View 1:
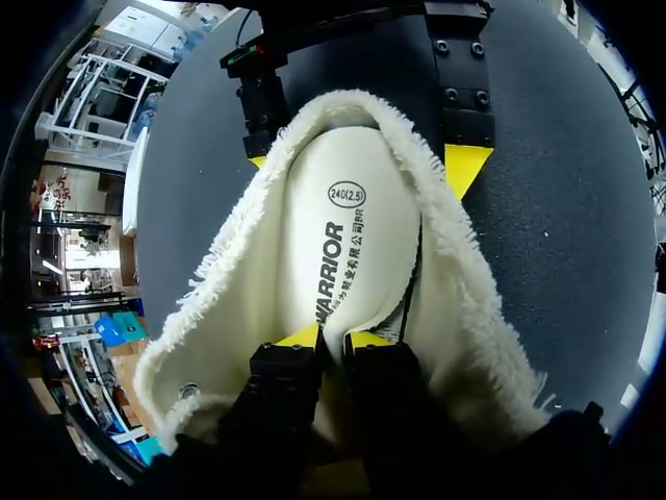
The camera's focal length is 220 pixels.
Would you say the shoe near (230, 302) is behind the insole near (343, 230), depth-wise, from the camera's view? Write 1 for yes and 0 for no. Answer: 0
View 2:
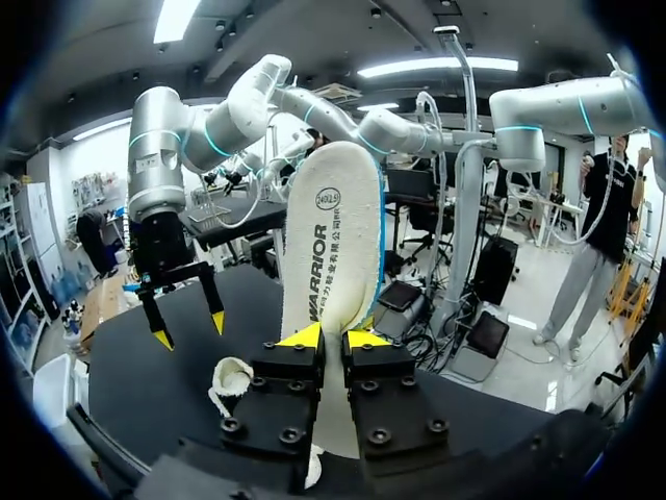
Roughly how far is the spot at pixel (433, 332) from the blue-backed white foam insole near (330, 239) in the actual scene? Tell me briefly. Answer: 1304 mm or so.
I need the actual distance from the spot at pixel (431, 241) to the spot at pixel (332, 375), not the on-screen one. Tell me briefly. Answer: Approximately 2610 mm.
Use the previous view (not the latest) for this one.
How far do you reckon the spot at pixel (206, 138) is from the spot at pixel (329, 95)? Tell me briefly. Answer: Somewhere around 175 mm.
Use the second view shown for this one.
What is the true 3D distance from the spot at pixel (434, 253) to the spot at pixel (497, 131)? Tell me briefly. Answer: About 867 mm, straight-line.
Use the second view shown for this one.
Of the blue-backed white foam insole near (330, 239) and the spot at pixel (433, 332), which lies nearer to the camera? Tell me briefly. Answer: Going with the blue-backed white foam insole near (330, 239).
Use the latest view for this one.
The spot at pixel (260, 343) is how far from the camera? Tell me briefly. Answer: It's 428 mm away.
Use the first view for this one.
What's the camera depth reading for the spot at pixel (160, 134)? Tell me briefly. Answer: It's roughly 261 mm from the lens.
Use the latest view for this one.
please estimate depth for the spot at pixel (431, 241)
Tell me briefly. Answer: Looks like 2443 mm.
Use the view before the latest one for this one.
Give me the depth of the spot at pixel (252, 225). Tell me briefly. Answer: Roughly 76 mm from the viewpoint.
